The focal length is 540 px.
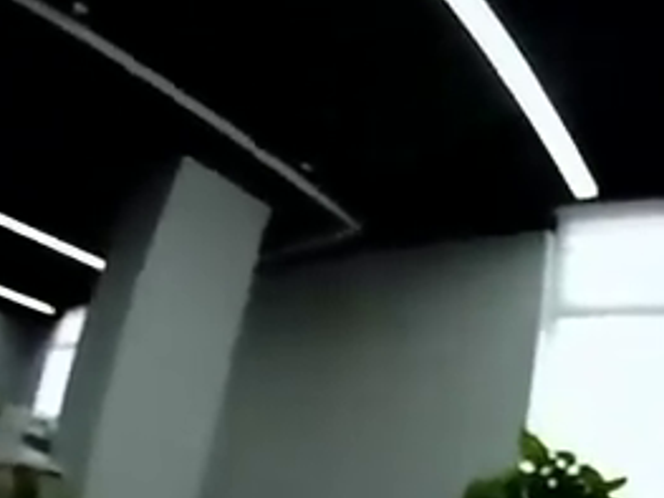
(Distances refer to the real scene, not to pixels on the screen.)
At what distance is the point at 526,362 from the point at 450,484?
29.71 inches

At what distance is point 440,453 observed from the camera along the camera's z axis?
104.99 inches

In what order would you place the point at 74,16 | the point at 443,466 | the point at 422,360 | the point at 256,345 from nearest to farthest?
the point at 74,16 < the point at 443,466 < the point at 422,360 < the point at 256,345

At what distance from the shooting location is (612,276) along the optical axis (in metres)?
2.567

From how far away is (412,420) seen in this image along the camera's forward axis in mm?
2891

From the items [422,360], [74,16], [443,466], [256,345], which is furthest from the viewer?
[256,345]

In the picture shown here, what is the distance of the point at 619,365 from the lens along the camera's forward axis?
2.317 m

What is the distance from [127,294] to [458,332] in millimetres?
1886

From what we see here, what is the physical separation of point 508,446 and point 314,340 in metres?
1.696

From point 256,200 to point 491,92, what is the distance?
1.655 metres

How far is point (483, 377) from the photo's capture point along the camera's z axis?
273.3 centimetres

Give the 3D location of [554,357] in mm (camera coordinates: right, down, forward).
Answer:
(1151, 524, 2564)

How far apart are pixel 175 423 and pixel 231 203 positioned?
1.381 meters

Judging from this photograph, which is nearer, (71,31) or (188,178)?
(71,31)

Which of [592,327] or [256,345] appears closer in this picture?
[592,327]

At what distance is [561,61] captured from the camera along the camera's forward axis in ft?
7.520

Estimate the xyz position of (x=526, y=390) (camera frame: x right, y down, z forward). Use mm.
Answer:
(996, 693, 2536)

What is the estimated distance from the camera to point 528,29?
219.0cm

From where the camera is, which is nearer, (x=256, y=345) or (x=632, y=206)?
(x=632, y=206)

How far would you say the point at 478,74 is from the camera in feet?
8.034

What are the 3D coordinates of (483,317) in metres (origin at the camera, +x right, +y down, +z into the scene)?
(0.855, 0.368, 2.929)

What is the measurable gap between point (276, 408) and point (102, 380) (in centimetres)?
144.4

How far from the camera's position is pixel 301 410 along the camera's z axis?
11.525ft
